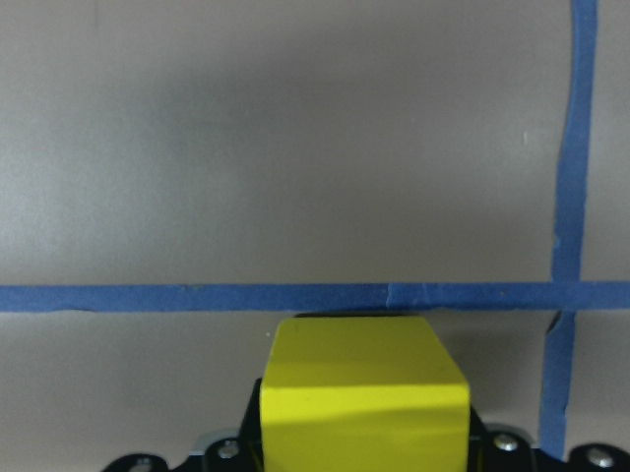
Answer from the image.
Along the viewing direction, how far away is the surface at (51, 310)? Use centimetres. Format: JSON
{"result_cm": 16.6}

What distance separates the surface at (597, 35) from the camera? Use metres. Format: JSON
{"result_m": 0.143}

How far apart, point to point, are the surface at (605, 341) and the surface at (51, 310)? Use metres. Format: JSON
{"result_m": 0.198}

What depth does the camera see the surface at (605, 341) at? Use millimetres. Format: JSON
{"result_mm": 158}

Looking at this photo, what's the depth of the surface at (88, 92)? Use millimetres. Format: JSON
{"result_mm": 153}

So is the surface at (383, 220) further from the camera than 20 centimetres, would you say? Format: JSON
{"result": false}

